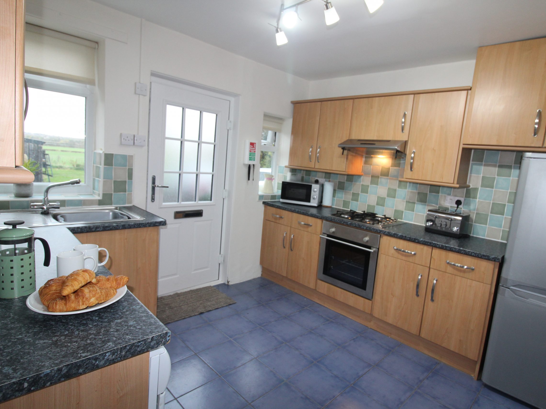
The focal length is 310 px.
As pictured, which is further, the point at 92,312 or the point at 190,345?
the point at 190,345

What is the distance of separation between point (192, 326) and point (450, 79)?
10.3 ft

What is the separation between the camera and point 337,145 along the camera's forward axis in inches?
129

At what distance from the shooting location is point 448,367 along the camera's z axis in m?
2.30

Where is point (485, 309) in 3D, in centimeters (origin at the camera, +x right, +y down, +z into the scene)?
(146, 72, 209)

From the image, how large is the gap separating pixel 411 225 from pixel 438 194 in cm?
38

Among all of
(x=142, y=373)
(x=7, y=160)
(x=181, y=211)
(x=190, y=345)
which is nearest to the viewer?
(x=7, y=160)

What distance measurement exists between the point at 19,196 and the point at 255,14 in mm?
2122

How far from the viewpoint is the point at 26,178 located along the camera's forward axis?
2.24 feet

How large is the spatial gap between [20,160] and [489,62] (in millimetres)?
2837

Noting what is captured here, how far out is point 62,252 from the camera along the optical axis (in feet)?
3.72

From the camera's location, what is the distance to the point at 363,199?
3.42 m

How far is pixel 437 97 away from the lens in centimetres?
257

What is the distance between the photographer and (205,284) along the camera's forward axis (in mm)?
3405

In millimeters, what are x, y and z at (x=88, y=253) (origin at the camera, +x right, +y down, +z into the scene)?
(-716, 189, 1237)

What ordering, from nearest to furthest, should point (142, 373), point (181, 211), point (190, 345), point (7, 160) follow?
point (7, 160) → point (142, 373) → point (190, 345) → point (181, 211)

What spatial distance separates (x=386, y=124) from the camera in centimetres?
291

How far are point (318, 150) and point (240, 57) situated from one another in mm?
1263

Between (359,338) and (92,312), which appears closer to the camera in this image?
(92,312)

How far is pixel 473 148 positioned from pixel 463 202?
52 cm

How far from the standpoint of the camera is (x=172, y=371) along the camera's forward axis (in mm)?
2069

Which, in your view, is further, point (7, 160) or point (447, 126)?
point (447, 126)

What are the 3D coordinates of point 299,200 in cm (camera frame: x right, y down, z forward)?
(31, -4, 362)
